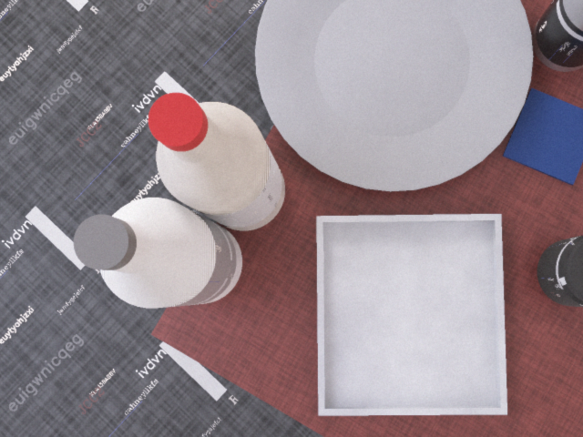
between the bottle at (160, 254) and the tile at (551, 137) which is further from camera The tile
camera to pixel (394, 401) distance pls
Measure in centimetres. ~70.1 centimetres
In this picture, how far from the camera is pixel (485, 6)? Measure in centimetres. ~71.8 centimetres
Distance of pixel (390, 299) relative to the tile at (551, 137)? Measure in centimetres. ~21.1 centimetres
